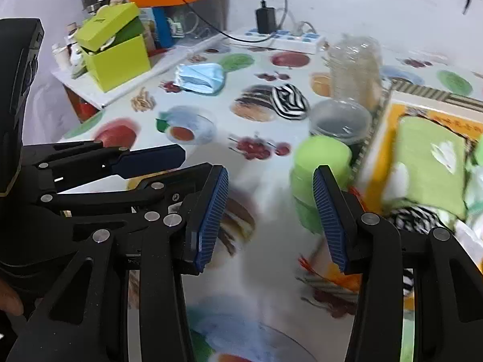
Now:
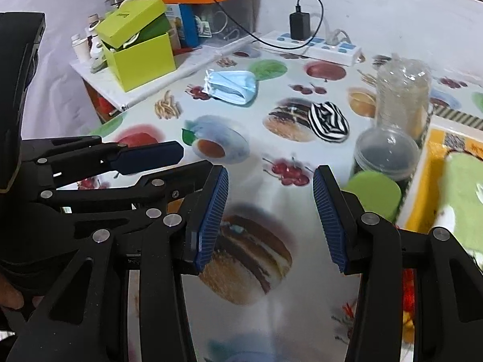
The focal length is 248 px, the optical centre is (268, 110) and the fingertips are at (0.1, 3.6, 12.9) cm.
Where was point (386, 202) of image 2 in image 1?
[335, 161]
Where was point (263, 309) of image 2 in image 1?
[230, 272]
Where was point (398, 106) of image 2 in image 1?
[347, 78]
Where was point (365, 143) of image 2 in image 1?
[318, 114]
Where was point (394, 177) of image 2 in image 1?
[346, 141]
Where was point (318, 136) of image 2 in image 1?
[279, 115]
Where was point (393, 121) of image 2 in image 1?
[346, 93]
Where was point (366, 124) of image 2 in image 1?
[323, 100]
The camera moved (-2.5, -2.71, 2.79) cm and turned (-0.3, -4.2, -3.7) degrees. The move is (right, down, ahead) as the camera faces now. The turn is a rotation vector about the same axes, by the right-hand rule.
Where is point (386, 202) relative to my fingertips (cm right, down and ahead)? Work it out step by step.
In image 1: (335, 161)
Lens distortion: too large to triangulate
Estimated depth ≈ 17.3 cm
Right of the camera ≈ 9.5 cm
Down from the camera ≈ 7.4 cm
From the fingertips = (right, down, depth) − fingertips = (9.5, 7.4, 17.3) − (0.1, 3.6, 12.9) = (9.4, 3.8, 4.4) cm
Between the fingers? no
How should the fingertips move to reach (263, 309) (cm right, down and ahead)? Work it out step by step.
In image 1: (230, 272)
Lens distortion: too large to triangulate
Estimated depth ≈ 15.7 cm
Right of the camera ≈ -0.4 cm
Down from the camera ≈ 16.7 cm
From the fingertips = (right, down, depth) − fingertips = (-0.4, 16.7, 15.7) − (0.1, 3.6, 12.9) = (-0.5, 13.1, 2.8) cm
Between the fingers? no
